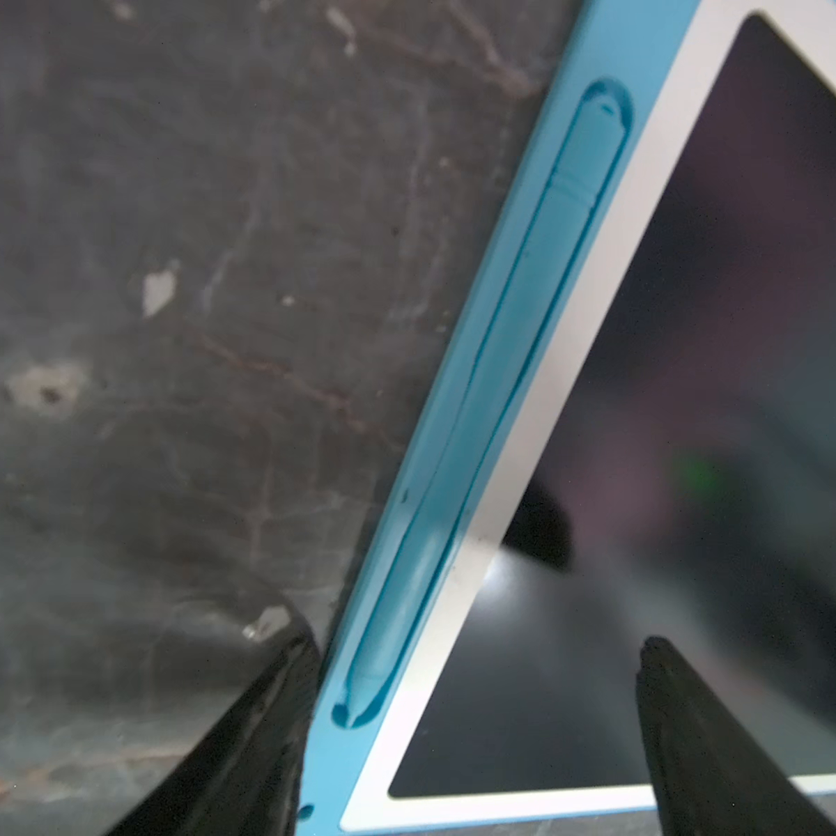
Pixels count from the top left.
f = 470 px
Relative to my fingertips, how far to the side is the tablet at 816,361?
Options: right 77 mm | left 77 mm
right 77 mm

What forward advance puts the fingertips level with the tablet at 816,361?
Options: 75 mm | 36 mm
36 mm

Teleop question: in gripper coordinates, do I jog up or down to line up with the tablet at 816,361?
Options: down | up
up

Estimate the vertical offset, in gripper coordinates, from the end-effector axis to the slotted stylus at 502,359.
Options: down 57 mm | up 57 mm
up 57 mm

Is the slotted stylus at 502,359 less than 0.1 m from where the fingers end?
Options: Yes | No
Yes

